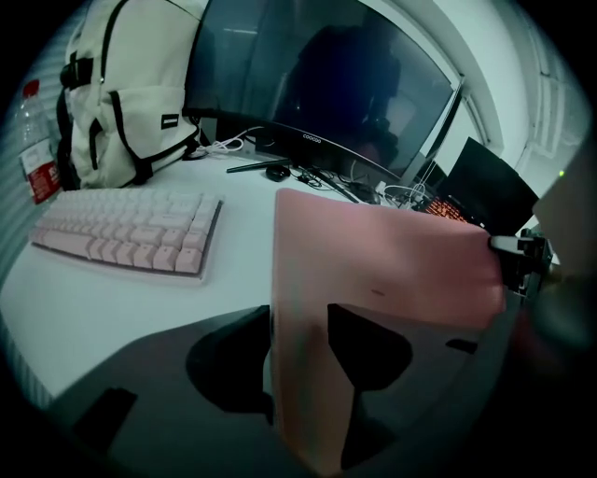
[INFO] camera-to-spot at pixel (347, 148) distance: 309 millimeters
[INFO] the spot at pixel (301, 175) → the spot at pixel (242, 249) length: 289 millimeters
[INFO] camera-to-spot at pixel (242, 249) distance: 144 millimeters
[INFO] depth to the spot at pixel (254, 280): 123 millimeters
